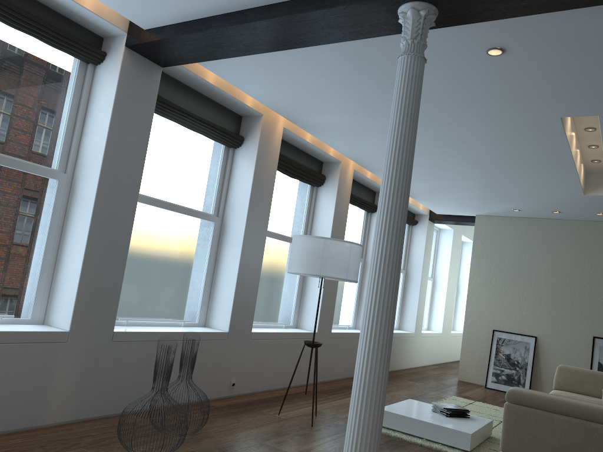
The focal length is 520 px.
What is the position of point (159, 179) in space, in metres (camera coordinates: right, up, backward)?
(-1.34, 0.44, -4.94)

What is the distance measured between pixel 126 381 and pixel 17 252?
134 centimetres

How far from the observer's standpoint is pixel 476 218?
31.4ft

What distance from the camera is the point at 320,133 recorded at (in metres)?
5.96

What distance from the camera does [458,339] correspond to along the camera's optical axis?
12724 millimetres

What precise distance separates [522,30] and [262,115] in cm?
299

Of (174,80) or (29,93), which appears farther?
(174,80)

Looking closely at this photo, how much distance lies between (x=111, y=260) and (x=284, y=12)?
2281 mm

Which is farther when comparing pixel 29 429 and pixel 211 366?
pixel 211 366

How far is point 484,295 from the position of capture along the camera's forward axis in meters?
9.26

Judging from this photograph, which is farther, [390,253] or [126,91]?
[126,91]

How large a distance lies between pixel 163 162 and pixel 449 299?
8606 millimetres

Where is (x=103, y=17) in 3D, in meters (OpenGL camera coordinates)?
(-1.48, 1.56, -3.91)

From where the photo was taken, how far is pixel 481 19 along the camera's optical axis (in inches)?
117

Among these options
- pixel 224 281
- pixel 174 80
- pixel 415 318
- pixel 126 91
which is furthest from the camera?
pixel 415 318

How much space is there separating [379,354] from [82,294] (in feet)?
7.78

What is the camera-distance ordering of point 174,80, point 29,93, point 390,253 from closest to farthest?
point 390,253 → point 29,93 → point 174,80

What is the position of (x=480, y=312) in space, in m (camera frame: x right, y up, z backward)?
(3.16, -1.54, -9.24)

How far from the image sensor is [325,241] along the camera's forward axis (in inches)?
189

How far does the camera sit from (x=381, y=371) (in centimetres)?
269

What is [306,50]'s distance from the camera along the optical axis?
12.9ft

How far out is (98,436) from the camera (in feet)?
12.0

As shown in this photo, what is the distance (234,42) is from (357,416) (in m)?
2.64
